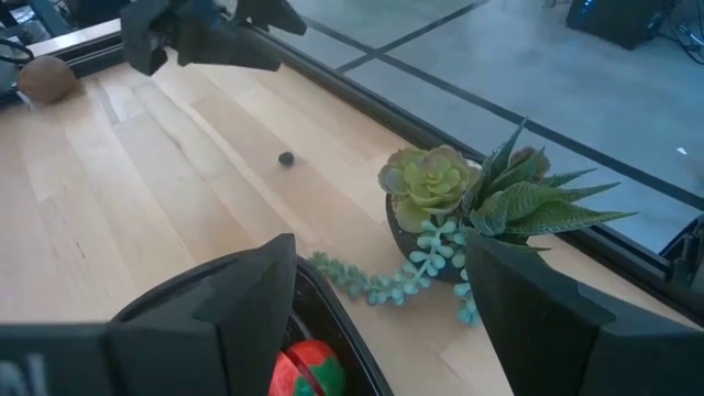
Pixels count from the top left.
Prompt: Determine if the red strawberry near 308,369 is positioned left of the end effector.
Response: yes

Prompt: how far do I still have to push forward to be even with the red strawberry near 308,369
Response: That'd be 57 mm.

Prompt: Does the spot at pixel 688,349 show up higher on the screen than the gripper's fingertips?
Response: No.

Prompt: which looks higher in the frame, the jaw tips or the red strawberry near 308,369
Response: The jaw tips are higher in the frame.

